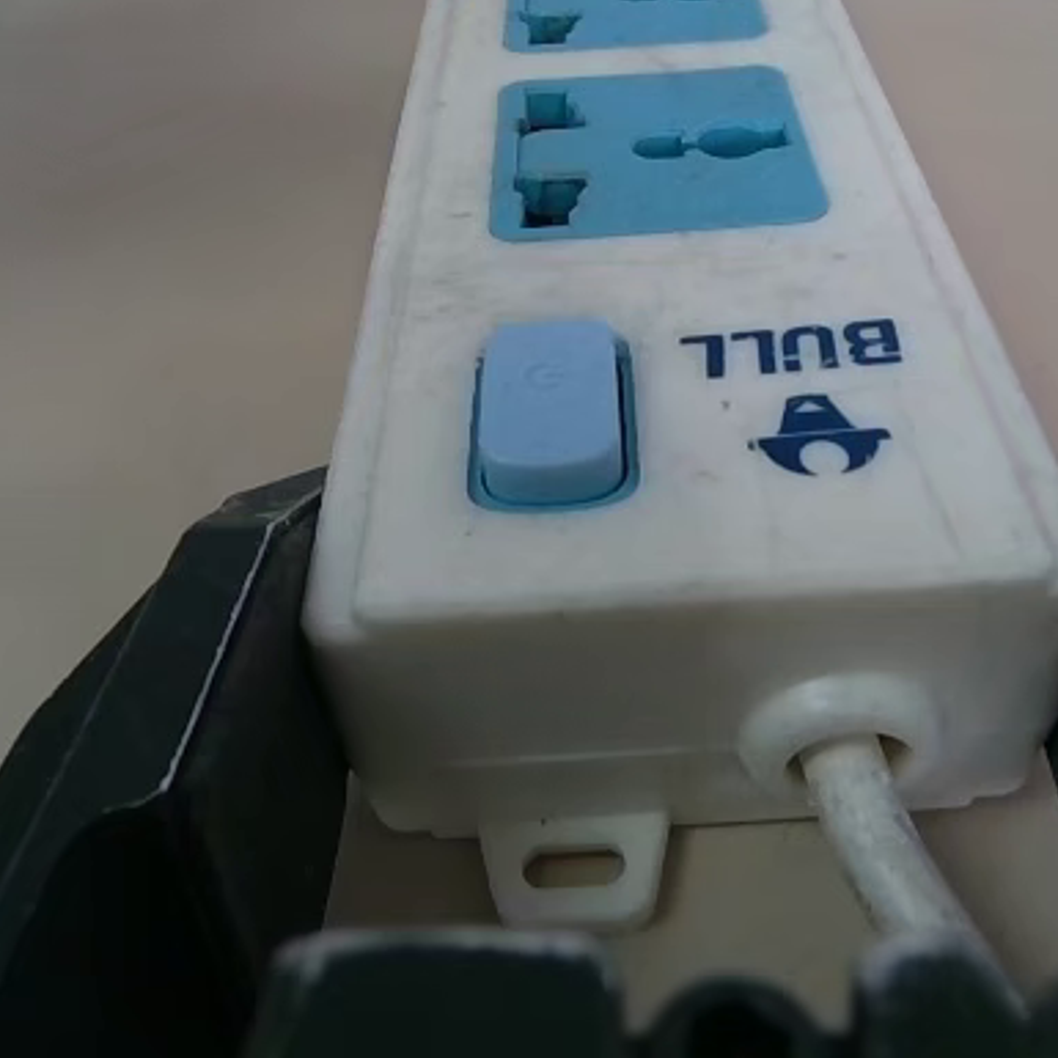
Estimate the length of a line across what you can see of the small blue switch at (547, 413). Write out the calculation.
Actual span ≈ 1.0 cm
Edge pixels: (476, 413), (619, 413)
Apparent span = 619 - 476 = 143 px
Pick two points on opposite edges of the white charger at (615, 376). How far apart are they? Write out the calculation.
Actual span ≈ 5.6 cm
Edge pixels: (362, 325), (1055, 465)
Apparent span = sqrt((1055 - 362)^2 + (465 - 325)^2) = 707 px
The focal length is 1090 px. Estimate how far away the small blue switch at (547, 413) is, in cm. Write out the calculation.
Distance = focal length * actual span / apparent span = 1090 * 1.0 / 143 = 7.6 cm
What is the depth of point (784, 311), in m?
0.091
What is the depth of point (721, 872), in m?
0.094
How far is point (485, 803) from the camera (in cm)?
8.5
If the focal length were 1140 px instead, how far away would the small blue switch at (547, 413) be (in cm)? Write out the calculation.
Distance = focal length * actual span / apparent span = 1140 * 1.0 / 143 = 8.0 cm
